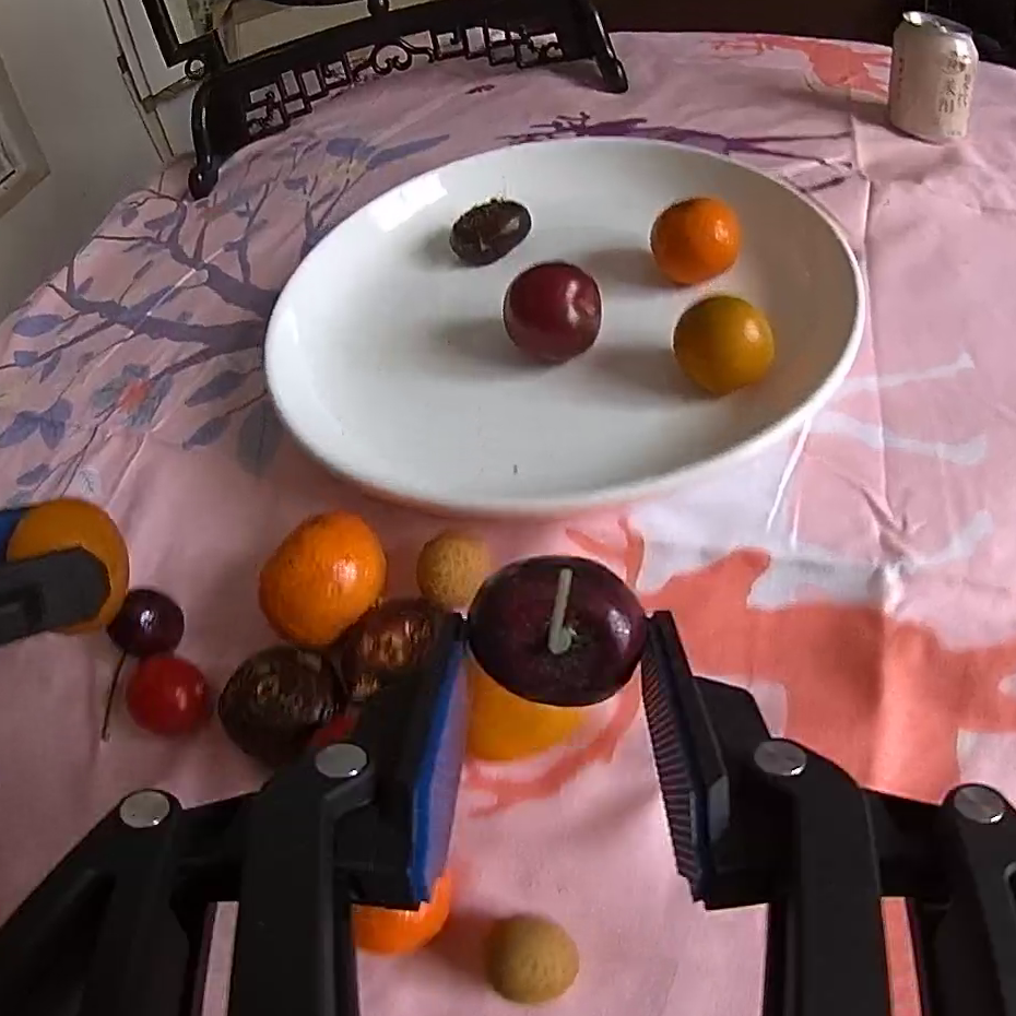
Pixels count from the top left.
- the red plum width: 0.04 m
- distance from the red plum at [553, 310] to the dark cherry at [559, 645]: 0.17 m
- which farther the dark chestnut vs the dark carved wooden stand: the dark carved wooden stand
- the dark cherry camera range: 0.11 m
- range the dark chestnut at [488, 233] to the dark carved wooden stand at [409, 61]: 0.34 m
